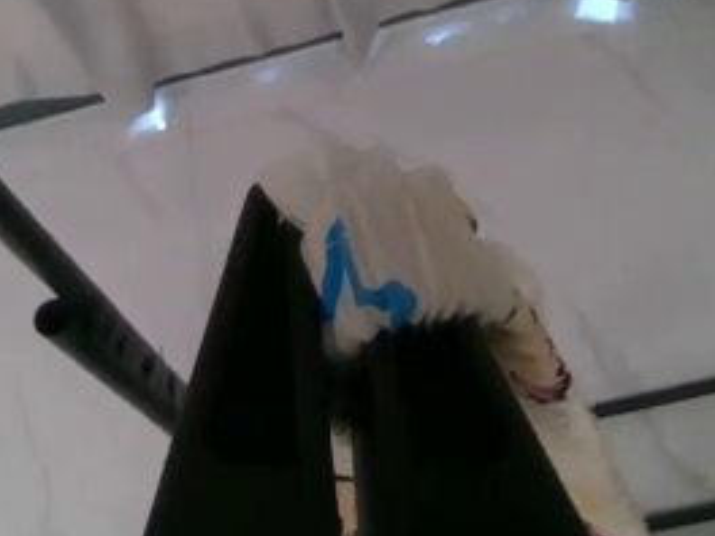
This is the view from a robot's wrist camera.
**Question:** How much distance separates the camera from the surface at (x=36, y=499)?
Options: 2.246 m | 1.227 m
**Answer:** 1.227 m

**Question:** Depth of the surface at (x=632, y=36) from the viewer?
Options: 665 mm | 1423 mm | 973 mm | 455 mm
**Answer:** 1423 mm

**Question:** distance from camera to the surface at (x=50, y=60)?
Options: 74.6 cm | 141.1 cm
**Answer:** 141.1 cm

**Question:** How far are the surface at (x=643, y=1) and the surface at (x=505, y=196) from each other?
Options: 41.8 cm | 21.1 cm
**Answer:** 41.8 cm

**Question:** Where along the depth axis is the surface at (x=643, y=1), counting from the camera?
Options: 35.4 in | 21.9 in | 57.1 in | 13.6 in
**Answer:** 57.1 in

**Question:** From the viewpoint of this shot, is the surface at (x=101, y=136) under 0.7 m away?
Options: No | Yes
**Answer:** No

